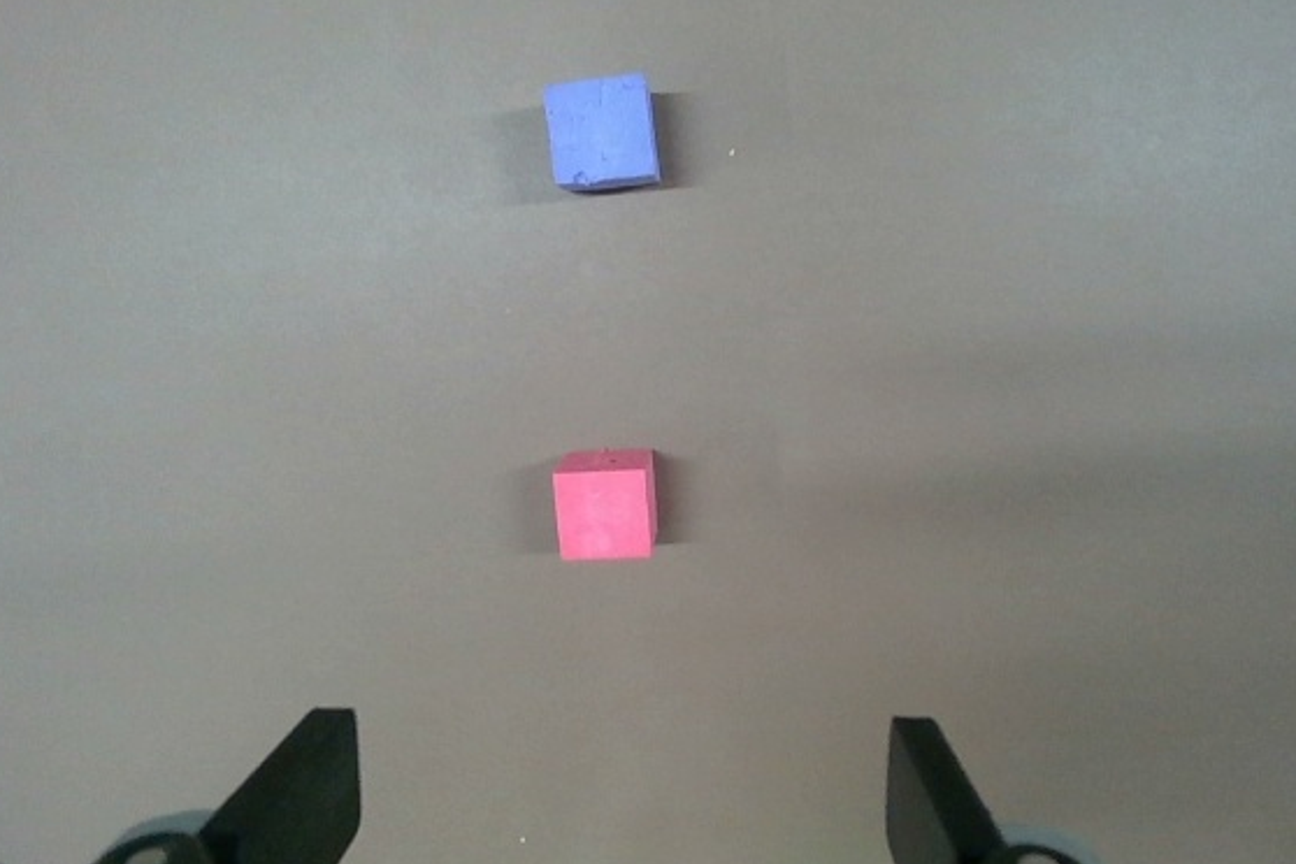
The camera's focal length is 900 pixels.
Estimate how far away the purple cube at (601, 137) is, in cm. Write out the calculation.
Real size ~ 6.6 cm
Endpoints: (595, 77), (608, 192)
Apparent size = sqrt((608 - 595)**2 + (192 - 77)**2) = 116 px
Distance from the camera = focal length * real size / apparent size = 900 * 6.6 / 116 = 51.2 cm
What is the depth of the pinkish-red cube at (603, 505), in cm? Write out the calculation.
Real size ~ 6.5 cm
Endpoints: (553, 509), (655, 502)
Apparent size = sqrt((655 - 553)**2 + (509 - 502)**2) = 102 px
Distance from the camera = focal length * real size / apparent size = 900 * 6.5 / 102 = 57.4 cm
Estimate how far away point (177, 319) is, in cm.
61.9
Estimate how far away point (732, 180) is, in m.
0.591
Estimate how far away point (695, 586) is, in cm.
64.3
